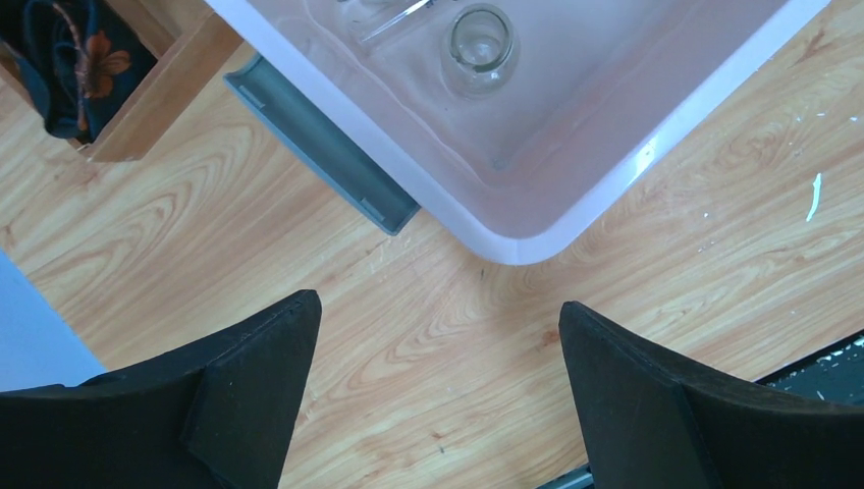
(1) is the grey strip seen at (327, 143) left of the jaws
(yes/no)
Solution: yes
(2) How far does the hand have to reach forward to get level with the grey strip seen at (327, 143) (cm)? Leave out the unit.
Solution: 8.2
